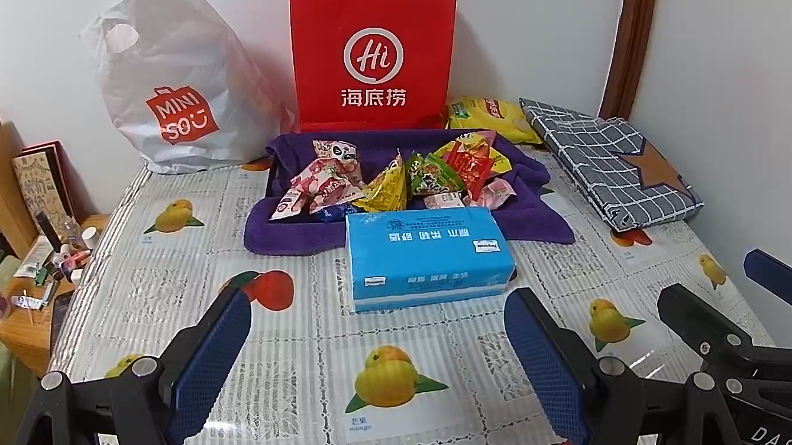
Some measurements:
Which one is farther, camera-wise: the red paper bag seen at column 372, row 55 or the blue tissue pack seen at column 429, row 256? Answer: The red paper bag
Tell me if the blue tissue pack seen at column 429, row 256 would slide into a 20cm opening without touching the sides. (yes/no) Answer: Yes
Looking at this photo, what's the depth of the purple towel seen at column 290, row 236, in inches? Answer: 14.9in
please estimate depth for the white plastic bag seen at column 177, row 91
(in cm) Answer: 41.8cm
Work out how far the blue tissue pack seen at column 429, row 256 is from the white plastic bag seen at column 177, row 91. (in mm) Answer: 380mm
